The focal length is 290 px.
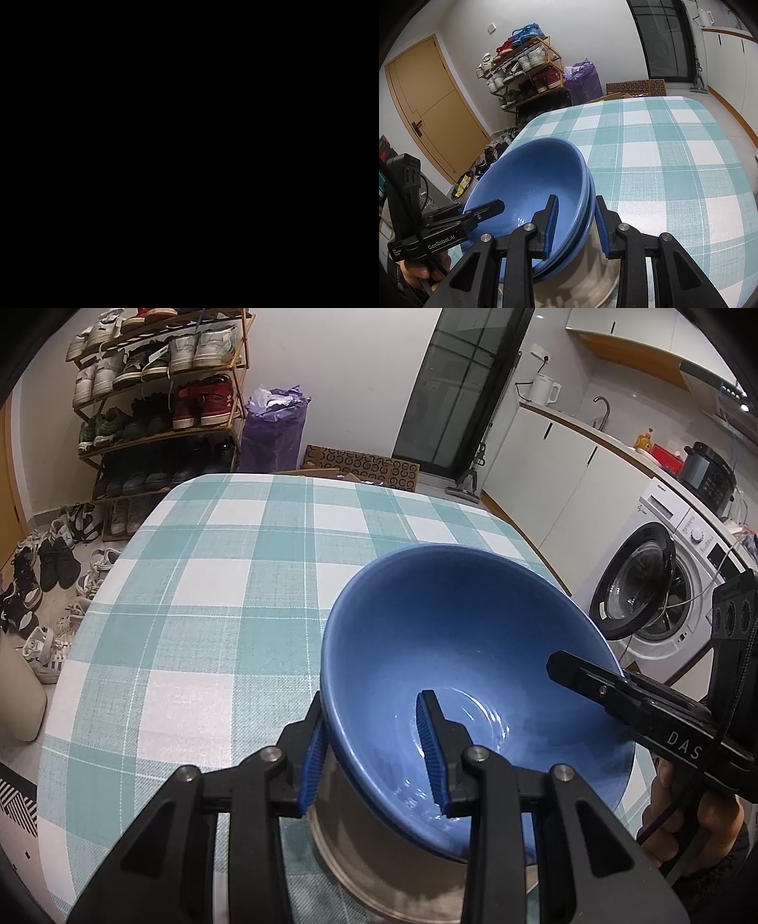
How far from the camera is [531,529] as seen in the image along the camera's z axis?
151.5 cm

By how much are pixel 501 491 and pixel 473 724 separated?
2.019m

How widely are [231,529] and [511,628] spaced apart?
1.113 ft

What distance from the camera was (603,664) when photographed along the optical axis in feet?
0.460

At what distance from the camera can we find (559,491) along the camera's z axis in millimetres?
1267

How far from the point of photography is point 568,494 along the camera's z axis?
1.205 metres

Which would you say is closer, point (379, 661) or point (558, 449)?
point (379, 661)

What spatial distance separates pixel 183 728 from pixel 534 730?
0.244 meters

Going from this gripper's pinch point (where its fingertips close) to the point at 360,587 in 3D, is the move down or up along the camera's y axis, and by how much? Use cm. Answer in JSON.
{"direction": "up", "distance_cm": 5.1}

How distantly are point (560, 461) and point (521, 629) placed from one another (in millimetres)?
1665

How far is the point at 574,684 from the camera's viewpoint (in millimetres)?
133

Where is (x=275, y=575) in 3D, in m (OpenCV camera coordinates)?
(-0.107, -0.050, 0.292)

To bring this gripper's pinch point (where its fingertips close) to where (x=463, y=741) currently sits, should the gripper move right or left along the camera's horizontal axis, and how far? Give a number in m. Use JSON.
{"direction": "right", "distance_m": 0.028}

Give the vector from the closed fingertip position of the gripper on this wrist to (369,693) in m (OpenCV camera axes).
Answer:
(-0.004, 0.001, 0.017)

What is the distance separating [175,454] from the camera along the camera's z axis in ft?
2.509

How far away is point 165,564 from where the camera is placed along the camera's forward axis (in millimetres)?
259

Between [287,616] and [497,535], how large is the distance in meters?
0.441

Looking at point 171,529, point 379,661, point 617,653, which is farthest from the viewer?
point 617,653

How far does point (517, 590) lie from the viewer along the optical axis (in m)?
0.178

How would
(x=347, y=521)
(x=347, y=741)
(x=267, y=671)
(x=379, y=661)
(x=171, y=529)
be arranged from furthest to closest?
1. (x=347, y=521)
2. (x=171, y=529)
3. (x=267, y=671)
4. (x=379, y=661)
5. (x=347, y=741)

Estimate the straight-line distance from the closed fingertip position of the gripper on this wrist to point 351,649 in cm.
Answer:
2.6

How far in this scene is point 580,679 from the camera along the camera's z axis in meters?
0.130

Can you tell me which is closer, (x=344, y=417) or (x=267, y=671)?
(x=267, y=671)

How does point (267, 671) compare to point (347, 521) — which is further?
point (347, 521)

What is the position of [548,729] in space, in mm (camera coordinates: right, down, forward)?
(113, 70, 158)

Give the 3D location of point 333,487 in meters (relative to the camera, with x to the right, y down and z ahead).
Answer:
(-0.076, -0.241, 0.474)

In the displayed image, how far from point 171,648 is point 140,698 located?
0.176 ft
